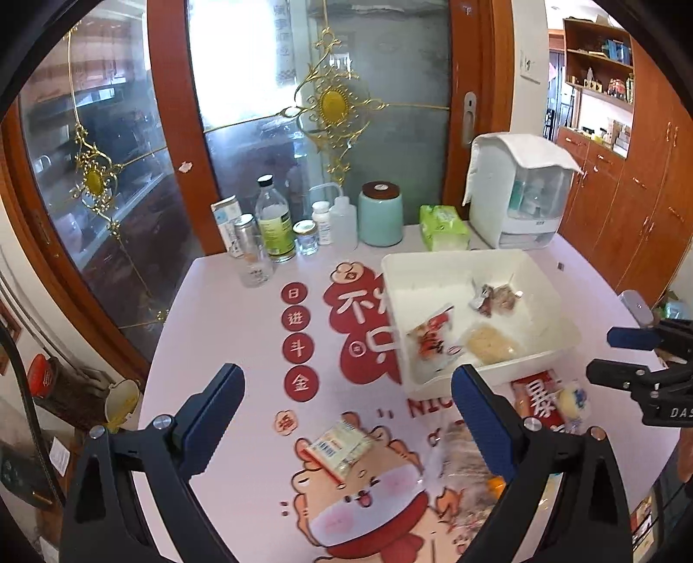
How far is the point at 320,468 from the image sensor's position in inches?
11.54

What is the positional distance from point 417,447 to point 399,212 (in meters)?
0.484

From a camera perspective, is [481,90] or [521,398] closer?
[521,398]

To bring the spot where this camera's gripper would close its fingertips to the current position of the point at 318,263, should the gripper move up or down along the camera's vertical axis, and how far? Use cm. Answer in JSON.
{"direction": "up", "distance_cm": 10.4}

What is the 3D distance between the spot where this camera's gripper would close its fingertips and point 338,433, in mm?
236

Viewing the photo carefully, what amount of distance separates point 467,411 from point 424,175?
0.687 m

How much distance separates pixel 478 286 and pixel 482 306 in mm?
65

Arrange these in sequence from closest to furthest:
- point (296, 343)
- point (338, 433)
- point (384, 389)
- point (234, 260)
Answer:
point (338, 433) → point (384, 389) → point (296, 343) → point (234, 260)

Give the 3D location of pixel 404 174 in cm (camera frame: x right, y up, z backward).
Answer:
(15.8, 31.4, -63.9)

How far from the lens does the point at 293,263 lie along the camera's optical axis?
0.607 m

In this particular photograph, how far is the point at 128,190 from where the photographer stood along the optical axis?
52.9cm

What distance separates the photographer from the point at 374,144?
570 millimetres

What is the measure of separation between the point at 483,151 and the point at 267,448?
0.738m

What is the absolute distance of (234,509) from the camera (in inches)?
9.58

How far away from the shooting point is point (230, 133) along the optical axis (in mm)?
479

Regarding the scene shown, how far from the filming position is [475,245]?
620 millimetres

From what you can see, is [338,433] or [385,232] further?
[385,232]

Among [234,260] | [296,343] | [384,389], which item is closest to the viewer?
[384,389]

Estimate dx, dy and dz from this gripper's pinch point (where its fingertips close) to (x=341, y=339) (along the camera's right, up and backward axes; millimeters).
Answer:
(-5, -43, -316)

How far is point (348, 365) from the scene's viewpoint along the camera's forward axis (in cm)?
41.0

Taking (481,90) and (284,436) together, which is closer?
(284,436)

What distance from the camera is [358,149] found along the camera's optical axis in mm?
572

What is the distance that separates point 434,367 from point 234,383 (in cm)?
31.8

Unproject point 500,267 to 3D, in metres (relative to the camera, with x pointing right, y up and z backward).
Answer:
(0.324, 0.054, -0.488)

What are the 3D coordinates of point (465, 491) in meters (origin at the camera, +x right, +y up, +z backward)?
(0.157, -0.258, -0.250)

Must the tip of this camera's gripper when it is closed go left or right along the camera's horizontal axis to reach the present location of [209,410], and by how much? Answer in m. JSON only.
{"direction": "left", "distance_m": 0.047}

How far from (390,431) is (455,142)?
67.1 centimetres
